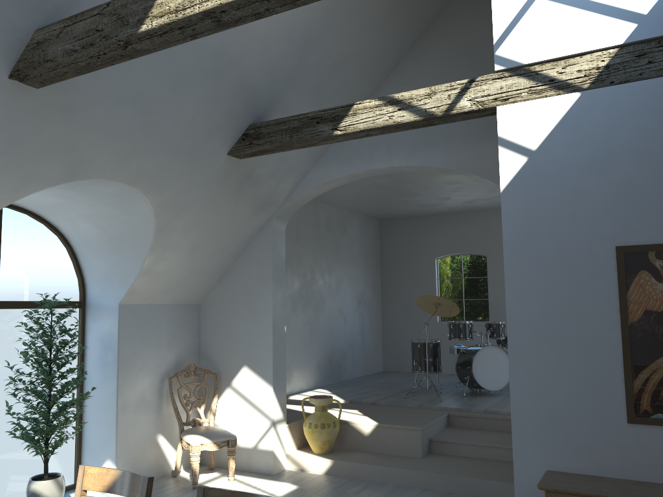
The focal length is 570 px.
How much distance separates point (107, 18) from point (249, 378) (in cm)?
423

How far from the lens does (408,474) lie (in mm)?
5582

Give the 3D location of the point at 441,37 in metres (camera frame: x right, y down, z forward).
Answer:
(1.06, -2.02, 5.51)

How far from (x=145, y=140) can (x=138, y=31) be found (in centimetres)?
161

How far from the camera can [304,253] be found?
28.9ft

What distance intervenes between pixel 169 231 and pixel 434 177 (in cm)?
379

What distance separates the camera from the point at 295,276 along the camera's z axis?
854cm

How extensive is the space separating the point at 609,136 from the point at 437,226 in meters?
7.23

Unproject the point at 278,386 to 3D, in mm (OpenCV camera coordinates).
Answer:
(-577, 1486, 6200)

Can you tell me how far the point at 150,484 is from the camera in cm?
255

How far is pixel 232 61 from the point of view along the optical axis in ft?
14.2

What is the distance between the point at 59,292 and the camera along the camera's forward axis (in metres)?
5.69

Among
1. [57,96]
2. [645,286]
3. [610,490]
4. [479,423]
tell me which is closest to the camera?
[610,490]

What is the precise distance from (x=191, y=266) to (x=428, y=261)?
5805 mm

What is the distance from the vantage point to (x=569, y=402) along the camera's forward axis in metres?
3.54

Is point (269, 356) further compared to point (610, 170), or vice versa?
point (269, 356)

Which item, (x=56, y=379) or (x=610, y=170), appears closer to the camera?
(x=610, y=170)

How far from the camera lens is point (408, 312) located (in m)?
10.9

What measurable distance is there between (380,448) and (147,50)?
4787mm

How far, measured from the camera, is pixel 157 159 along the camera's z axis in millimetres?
4566

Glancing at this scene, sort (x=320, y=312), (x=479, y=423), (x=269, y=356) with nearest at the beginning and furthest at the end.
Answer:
(x=269, y=356), (x=479, y=423), (x=320, y=312)

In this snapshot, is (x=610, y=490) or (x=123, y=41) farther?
(x=610, y=490)

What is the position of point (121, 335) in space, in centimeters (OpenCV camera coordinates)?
(-208, 86, 567)
